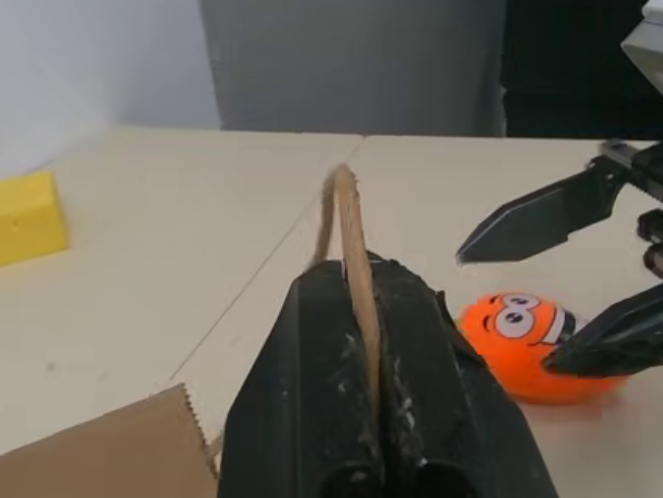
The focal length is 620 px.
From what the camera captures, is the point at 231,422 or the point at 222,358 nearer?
the point at 231,422

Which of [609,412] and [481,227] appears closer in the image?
[481,227]

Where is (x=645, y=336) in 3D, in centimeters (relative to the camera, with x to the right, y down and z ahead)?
(9.4, 2.6, 18.8)

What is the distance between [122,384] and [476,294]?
240mm

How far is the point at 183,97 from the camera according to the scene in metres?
0.96

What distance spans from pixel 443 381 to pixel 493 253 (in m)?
0.21

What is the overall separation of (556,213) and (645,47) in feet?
0.25

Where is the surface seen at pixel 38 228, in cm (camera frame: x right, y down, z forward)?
(-26.1, -1.8, 53.3)

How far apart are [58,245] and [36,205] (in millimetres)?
43

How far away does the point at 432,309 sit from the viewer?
0.244ft

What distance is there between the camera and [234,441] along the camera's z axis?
62 millimetres

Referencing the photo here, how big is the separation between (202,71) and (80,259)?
55.4 centimetres

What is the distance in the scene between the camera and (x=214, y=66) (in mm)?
1032

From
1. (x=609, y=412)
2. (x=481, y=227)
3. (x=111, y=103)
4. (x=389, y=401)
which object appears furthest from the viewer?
(x=111, y=103)

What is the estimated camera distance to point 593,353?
189 millimetres

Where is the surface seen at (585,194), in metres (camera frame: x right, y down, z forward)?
(0.105, -0.023, 0.257)

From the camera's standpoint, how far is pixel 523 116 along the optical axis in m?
0.97

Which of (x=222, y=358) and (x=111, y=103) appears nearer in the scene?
(x=222, y=358)

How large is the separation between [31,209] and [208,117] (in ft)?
1.80

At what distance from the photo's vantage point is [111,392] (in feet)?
1.25

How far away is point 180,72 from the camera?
37.17 inches

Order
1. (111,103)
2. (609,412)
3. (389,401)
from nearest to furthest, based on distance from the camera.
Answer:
(389,401)
(609,412)
(111,103)

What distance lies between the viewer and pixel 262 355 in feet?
0.23
